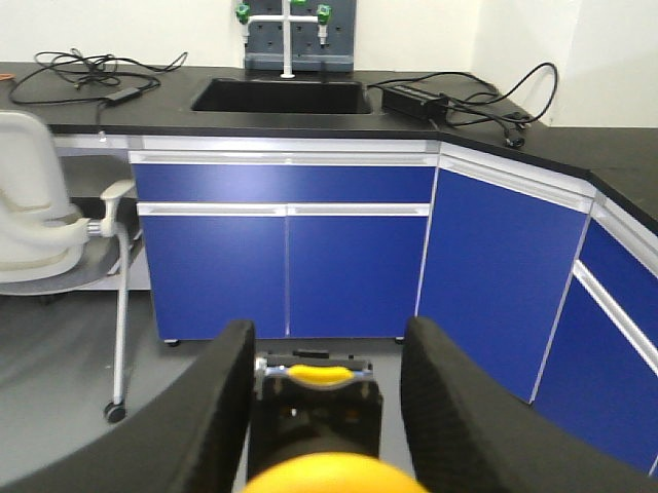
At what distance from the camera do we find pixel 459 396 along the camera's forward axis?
0.083 metres

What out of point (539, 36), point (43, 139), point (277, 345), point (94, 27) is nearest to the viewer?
point (43, 139)

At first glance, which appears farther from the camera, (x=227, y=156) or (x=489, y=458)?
(x=227, y=156)

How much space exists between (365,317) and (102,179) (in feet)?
2.848

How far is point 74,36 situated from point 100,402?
1286 mm

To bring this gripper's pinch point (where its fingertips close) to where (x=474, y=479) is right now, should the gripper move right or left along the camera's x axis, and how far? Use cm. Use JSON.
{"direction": "right", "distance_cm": 2.0}

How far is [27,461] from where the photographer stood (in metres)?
1.299

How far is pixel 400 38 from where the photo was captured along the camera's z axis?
6.283 ft

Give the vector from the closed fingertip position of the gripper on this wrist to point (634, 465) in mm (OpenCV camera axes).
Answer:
(579, 414, 842)

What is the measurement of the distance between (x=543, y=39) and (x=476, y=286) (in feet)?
2.251

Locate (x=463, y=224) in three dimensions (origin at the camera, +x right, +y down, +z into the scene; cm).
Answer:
(36.1, -1.7, 135.7)

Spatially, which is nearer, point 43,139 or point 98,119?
point 43,139

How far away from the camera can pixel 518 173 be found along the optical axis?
1198 mm

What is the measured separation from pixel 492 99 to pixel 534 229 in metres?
0.535

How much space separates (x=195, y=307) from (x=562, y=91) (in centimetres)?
118.9

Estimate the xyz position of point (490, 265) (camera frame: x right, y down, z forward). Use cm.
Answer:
(43.0, 9.2, 134.2)

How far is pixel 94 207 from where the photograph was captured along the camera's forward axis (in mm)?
1304

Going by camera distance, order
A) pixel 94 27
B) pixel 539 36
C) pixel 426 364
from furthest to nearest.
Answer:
pixel 94 27 > pixel 539 36 > pixel 426 364

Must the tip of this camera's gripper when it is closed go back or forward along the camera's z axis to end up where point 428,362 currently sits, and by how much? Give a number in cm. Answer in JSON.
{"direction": "back", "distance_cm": 2.6}

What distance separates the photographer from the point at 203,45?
1.885 m

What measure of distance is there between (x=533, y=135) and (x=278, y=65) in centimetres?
98.3

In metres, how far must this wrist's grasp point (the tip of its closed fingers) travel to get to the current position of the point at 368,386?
0.018

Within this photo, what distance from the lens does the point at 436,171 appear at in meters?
1.359

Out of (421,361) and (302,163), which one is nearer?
(421,361)

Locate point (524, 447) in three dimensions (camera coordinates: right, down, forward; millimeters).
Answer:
(26, 29, 68)

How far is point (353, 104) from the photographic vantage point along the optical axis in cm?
175.6

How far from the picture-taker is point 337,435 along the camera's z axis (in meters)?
0.100
